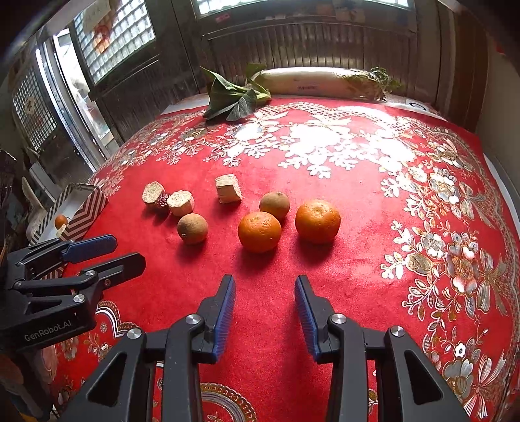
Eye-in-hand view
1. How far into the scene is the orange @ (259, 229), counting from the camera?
14.2 cm
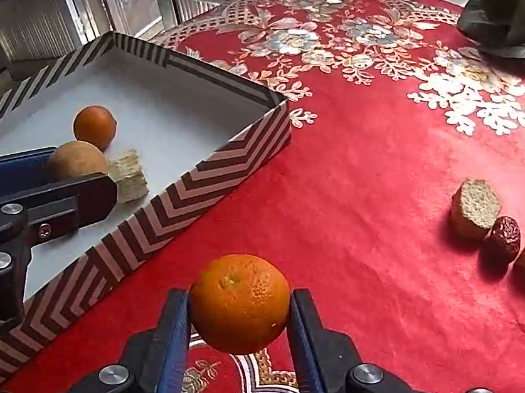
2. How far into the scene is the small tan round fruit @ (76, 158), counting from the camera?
14.2 cm
